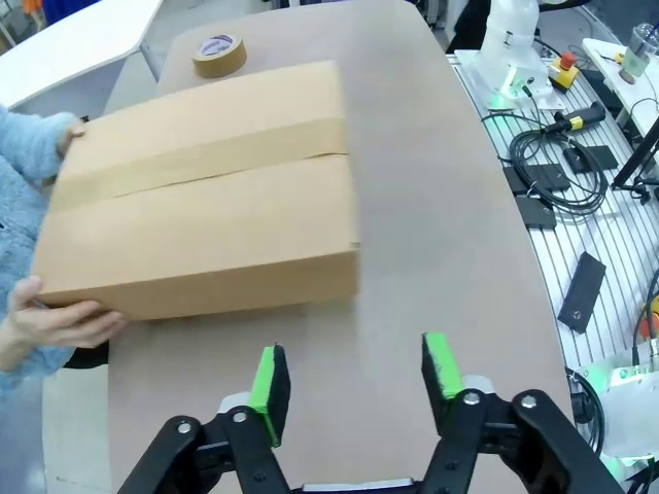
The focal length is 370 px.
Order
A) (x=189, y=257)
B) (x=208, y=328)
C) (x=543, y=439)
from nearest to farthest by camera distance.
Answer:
(x=543, y=439), (x=189, y=257), (x=208, y=328)

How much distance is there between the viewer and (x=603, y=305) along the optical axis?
56.0 centimetres

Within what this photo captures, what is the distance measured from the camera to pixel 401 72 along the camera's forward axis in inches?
24.73

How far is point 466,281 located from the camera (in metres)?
0.451

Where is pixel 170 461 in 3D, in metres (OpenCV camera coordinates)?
(-0.041, 0.055, 0.081)

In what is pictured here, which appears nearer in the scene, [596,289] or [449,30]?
[596,289]

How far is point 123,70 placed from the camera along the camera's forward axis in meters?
2.240

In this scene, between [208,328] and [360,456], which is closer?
[360,456]

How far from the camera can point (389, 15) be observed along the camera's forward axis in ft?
2.366

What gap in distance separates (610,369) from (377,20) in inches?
33.35

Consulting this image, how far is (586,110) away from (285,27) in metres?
0.742

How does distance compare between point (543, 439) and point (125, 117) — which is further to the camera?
point (125, 117)

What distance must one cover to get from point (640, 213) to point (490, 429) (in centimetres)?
86.9

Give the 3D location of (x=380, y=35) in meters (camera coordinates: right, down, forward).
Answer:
(0.109, -0.454, 0.686)

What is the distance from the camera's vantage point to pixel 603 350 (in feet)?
1.719

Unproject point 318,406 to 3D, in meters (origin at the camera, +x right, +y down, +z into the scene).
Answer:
(-0.011, 0.175, 0.400)

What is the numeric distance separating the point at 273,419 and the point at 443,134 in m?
0.546

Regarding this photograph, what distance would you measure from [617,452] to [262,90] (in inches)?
29.29

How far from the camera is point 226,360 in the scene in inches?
16.88

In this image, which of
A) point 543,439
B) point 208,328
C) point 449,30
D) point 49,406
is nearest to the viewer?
point 543,439

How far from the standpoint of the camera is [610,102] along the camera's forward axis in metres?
1.099

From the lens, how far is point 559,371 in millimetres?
390

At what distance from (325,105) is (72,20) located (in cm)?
146.4
